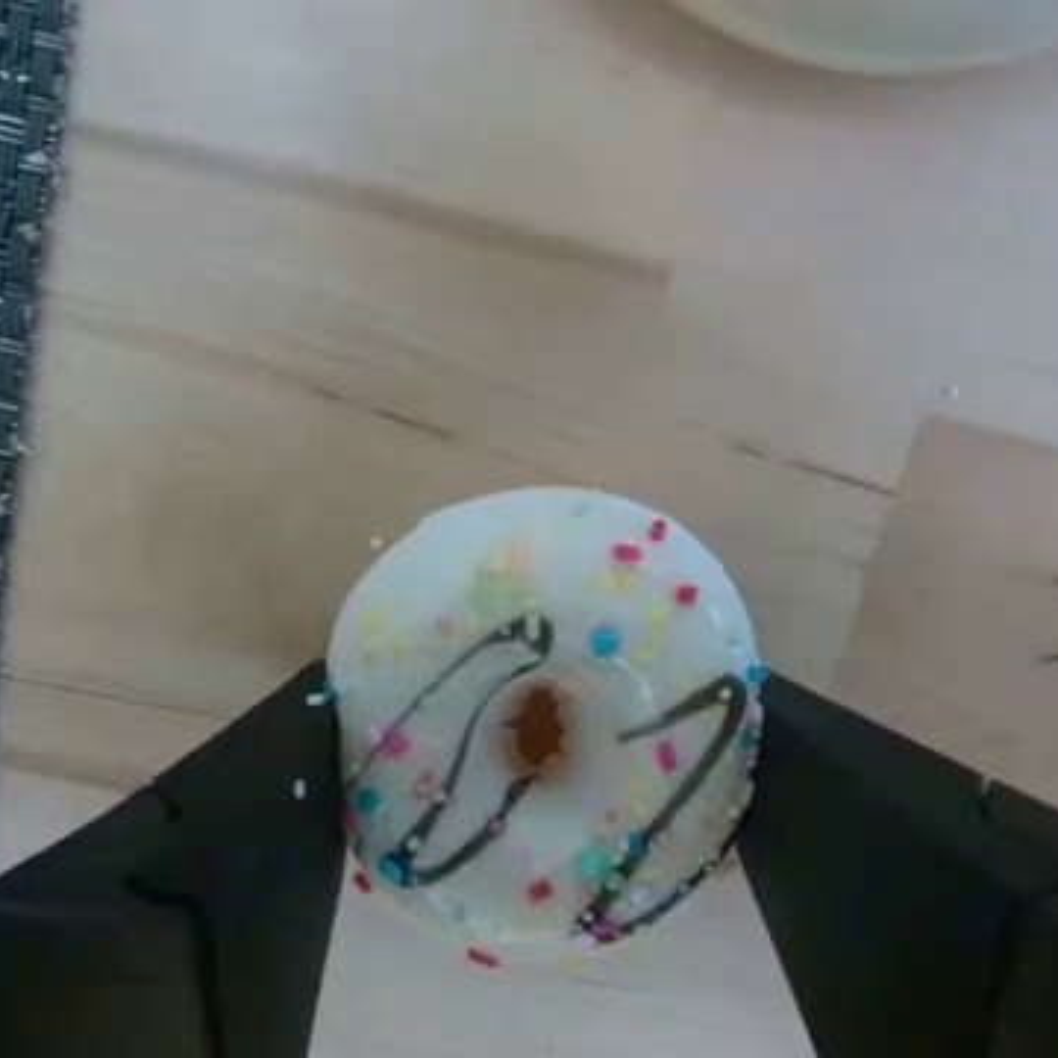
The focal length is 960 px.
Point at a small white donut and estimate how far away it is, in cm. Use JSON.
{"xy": [548, 671], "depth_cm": 9.3}
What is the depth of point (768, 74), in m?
0.10
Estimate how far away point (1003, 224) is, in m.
0.11
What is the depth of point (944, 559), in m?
0.12
